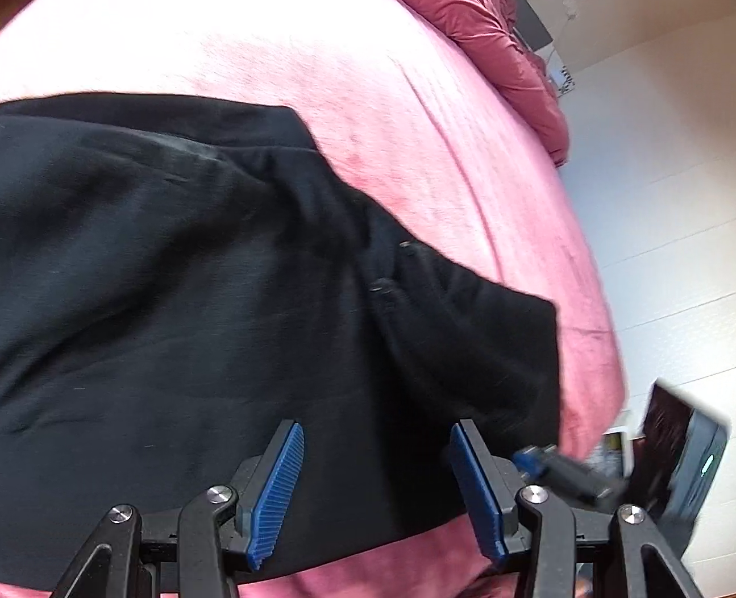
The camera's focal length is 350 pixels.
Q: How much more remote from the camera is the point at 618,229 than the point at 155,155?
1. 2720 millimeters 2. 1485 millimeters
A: 2.
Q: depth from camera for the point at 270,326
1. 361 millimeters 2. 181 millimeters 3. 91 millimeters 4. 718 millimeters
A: 2.
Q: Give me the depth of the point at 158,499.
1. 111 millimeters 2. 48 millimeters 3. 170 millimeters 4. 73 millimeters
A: 1.
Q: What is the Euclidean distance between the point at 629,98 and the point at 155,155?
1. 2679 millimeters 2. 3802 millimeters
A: 1.
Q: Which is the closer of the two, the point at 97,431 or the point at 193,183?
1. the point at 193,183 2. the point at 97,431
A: 2.
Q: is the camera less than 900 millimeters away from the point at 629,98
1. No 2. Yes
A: 1.
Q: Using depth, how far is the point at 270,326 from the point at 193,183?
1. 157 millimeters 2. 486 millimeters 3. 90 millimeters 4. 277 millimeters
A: 3.
